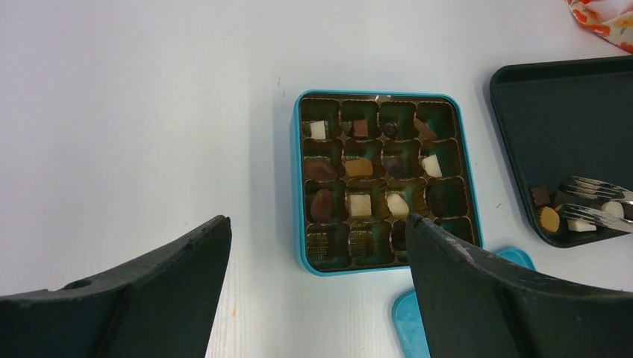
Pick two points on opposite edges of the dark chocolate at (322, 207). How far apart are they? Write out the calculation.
Physical size ~ 3.5 cm
Edge pixels: (322, 189), (322, 222)
Size in pixels = 222 - 189 = 33 px
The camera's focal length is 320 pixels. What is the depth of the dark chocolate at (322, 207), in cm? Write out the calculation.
Depth = focal length * physical size / size in pixels = 320 * 3.5 / 33 = 33.9 cm
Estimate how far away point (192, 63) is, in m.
0.37
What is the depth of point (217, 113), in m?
0.36
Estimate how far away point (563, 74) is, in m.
0.46
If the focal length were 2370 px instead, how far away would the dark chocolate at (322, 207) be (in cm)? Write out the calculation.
Depth = focal length * physical size / size in pixels = 2370 * 3.5 / 33 = 251.4 cm
